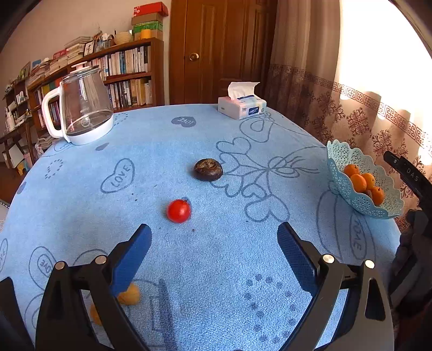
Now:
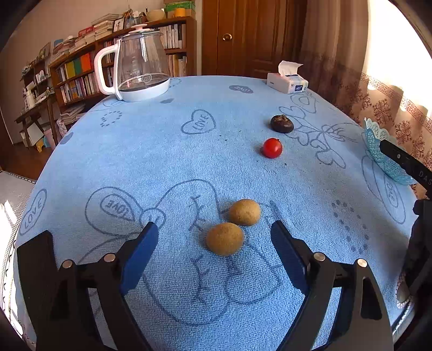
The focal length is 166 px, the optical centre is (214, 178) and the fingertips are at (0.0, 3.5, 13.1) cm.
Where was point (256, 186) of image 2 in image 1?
[149, 262]
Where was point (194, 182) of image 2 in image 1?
[96, 251]
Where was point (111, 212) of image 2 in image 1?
[43, 271]
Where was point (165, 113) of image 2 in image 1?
[94, 165]
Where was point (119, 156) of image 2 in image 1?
[51, 216]
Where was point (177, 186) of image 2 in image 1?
[84, 254]
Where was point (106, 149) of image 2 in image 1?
[44, 206]
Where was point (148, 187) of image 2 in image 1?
[65, 252]
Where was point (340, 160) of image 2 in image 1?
[282, 209]
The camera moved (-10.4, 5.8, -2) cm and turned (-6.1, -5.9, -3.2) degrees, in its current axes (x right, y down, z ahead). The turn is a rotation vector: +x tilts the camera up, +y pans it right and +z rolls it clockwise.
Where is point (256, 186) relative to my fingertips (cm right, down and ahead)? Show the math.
Match in image 1: (149, 262)
Lens distortion: too large to triangulate
Depth ≈ 18.3 cm
Right of the camera = (x - centre x) * depth / focal length = (256 - 214) * 18.3 / 166 = 4.6 cm
Down from the camera = (y - centre y) * depth / focal length = (186 - 178) * 18.3 / 166 = 0.9 cm
Offset = (right, down, depth) - fingertips = (4.6, 0.9, 18.3) - (0.0, 3.5, 13.1) = (4.6, -2.6, 5.2) cm
Between the fingers? no
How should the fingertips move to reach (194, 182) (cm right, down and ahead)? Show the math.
Match in image 1: (96, 251)
Lens distortion: too large to triangulate
Depth ≈ 18.3 cm
Right of the camera = (x - centre x) * depth / focal length = (194 - 214) * 18.3 / 166 = -2.2 cm
Down from the camera = (y - centre y) * depth / focal length = (182 - 178) * 18.3 / 166 = 0.4 cm
Offset = (right, down, depth) - fingertips = (-2.2, 0.4, 18.3) - (0.0, 3.5, 13.1) = (-2.2, -3.1, 5.2) cm
Between the fingers? no
